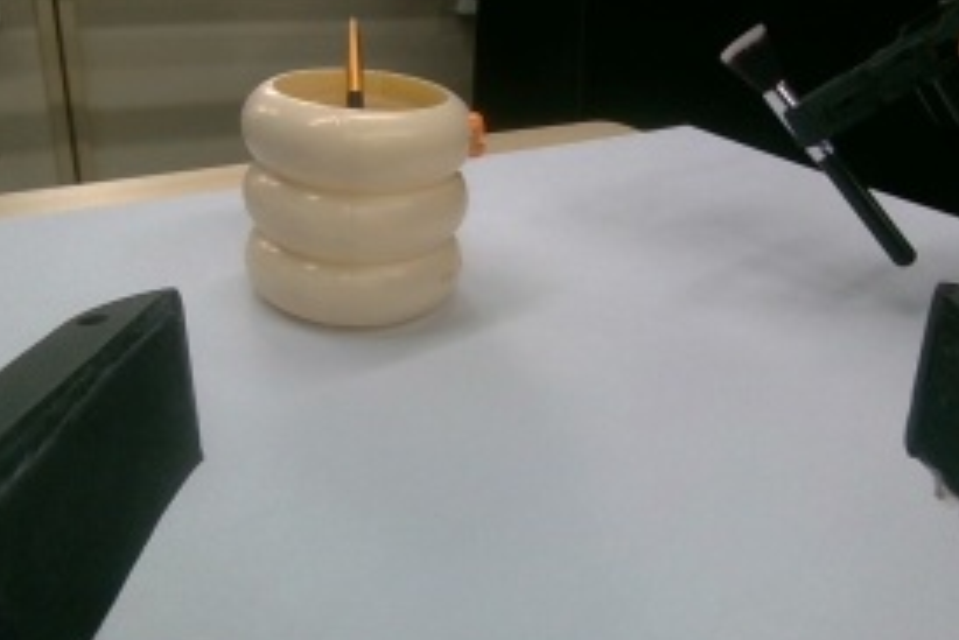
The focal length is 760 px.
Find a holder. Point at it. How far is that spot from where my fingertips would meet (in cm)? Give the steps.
Where the fingertips would meet: pixel (541, 316), depth ≈ 11.4 cm
Holder: pixel (355, 197), depth ≈ 31.4 cm
Ahead = object depth - fingertip depth = 31.4 - 11.4 = 20.0 cm
Right of the fingertips ≈ -6.0 cm
Down from the fingertips ≈ -3.6 cm
Total distance = sqrt(ahead^2 + right^2 + down^2) = sqrt(20.0^2 + (-6.0)^2 + (-3.6)^2) = 21.2 cm
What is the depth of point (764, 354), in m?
0.360
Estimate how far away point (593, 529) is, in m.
0.247
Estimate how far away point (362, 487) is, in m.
0.254
